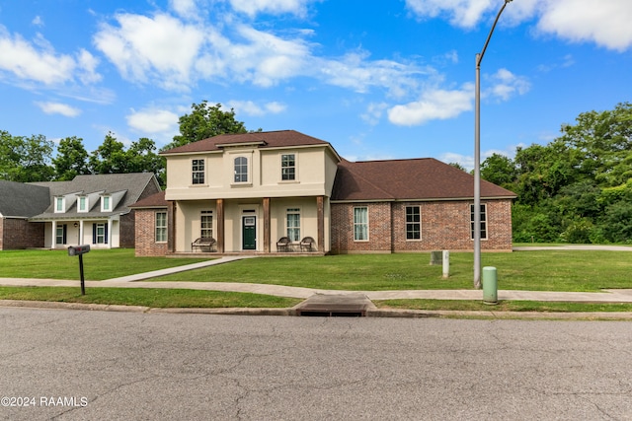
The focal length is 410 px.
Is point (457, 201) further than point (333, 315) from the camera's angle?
Yes

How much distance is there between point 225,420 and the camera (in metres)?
3.69

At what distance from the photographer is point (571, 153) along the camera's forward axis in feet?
162

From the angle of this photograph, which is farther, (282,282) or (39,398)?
(282,282)

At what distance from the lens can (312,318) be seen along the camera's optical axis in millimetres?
8414

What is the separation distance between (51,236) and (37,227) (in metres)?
1.83

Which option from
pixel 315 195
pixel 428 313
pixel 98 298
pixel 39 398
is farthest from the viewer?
pixel 315 195

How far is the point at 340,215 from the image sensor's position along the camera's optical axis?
25359 mm

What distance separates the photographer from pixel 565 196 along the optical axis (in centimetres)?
4316

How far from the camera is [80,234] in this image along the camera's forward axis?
130 ft

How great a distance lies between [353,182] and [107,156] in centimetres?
4205

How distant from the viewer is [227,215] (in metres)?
26.2

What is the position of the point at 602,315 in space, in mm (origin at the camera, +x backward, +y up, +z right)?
(-8398, -2142, 5870)

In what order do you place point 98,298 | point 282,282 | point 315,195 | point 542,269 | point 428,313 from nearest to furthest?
point 428,313 < point 98,298 < point 282,282 < point 542,269 < point 315,195

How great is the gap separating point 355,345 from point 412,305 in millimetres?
3160

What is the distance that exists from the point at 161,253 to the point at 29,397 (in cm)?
2398

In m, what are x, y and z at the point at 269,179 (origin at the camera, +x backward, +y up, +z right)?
(-24.66, 1.84, -2.82)

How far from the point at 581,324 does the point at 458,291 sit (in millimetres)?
3319

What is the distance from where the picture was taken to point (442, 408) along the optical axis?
12.9 feet

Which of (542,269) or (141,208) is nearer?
(542,269)

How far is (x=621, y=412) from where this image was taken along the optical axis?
3842mm

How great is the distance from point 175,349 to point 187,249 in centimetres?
2119

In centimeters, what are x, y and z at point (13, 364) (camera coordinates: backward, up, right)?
(-539, -202, -397)
